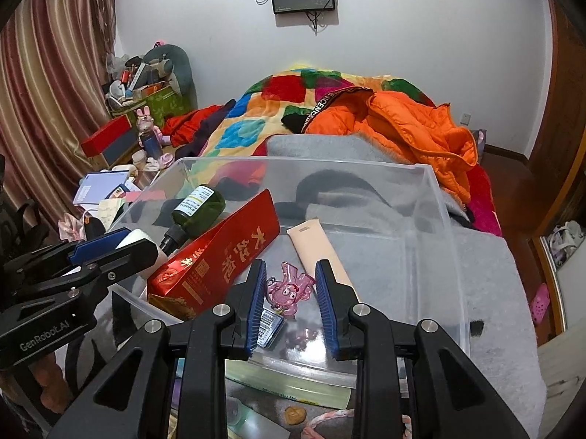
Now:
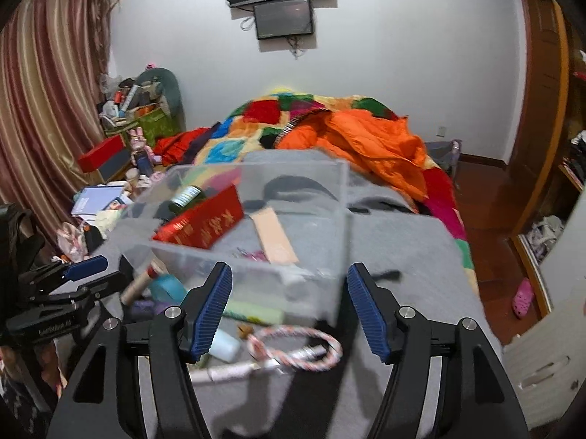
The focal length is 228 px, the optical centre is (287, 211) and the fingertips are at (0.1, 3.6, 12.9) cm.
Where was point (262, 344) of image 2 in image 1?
out of view
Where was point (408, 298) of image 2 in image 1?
[487, 353]
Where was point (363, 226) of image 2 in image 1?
[439, 254]
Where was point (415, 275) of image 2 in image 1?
[495, 323]
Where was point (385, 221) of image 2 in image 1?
[459, 245]
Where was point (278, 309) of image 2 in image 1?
[344, 388]
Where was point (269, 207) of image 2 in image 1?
[312, 218]
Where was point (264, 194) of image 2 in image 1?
[298, 194]
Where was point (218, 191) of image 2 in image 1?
[245, 198]
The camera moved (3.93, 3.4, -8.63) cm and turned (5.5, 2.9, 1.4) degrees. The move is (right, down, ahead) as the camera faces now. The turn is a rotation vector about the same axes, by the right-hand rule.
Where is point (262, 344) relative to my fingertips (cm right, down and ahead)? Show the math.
Match in image 1: out of view, so can't triangulate
Estimated depth ≈ 15.2 cm
Right of the camera ≈ -1.9 cm
Down from the camera ≈ 10.2 cm
From the fingertips = (right, down, depth) - fingertips = (-1.9, 10.2, 15.2) - (0.1, 3.6, 12.9) = (-2.0, 6.6, 2.3) cm
If I closed now, would that point be between the fingertips? no
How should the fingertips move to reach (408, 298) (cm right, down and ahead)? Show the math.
Match in image 1: (487, 353)
Lens distortion: too large to triangulate
Estimated depth ≈ 17.7 cm
Right of the camera ≈ 11.2 cm
Down from the camera ≈ 8.1 cm
From the fingertips = (right, down, depth) - fingertips = (11.2, 8.1, 17.7) - (0.1, 3.6, 12.9) = (11.1, 4.5, 4.8) cm
If I closed now, would that point be between the fingertips? no
